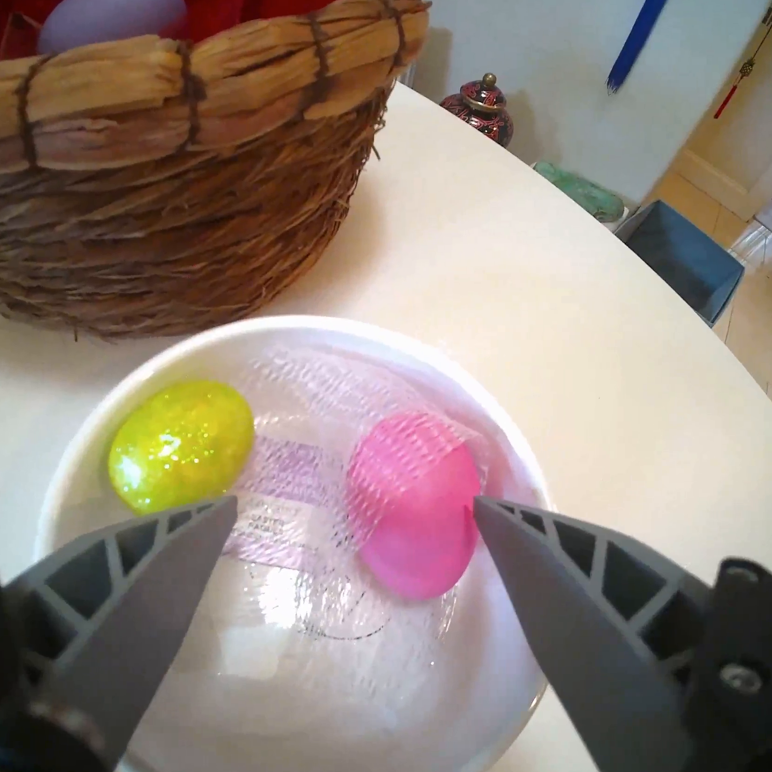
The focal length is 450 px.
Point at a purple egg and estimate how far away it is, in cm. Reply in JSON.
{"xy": [111, 10], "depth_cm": 11.9}
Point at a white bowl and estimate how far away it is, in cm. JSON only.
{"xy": [59, 503], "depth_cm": 10.7}
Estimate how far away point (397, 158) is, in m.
0.302
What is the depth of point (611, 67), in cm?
101.9
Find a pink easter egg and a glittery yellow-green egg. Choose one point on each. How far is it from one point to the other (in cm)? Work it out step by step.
Pink easter egg: at (413, 503), depth ≈ 12.2 cm
Glittery yellow-green egg: at (181, 464), depth ≈ 11.8 cm
Gap in the image plane ≈ 6.3 cm
Depth gap = 12.2 − 11.8 = 0.4 cm
Total distance = √(gap in the image plane² + depth gap²) = √(6.3² + 0.4²) = 6.3 cm
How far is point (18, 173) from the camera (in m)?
0.108
